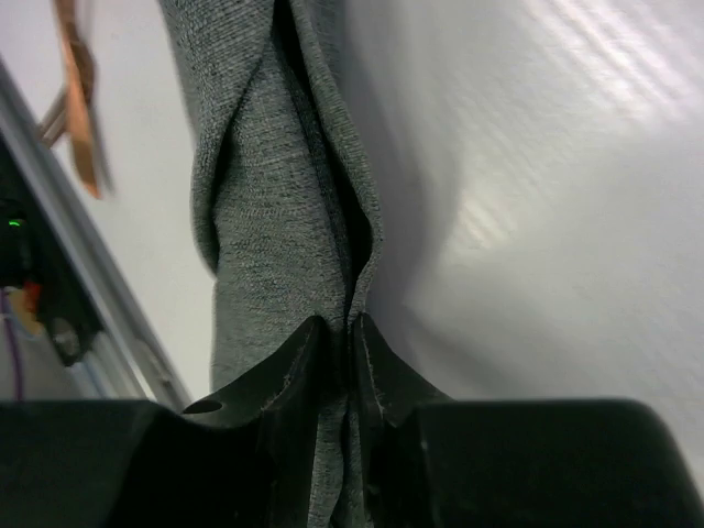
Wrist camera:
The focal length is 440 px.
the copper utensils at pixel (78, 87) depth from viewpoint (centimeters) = 25
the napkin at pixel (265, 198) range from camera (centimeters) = 14
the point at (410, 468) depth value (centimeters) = 4
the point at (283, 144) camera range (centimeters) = 14
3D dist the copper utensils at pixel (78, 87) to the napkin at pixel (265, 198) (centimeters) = 18
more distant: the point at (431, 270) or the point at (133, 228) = point at (133, 228)
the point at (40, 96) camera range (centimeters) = 29
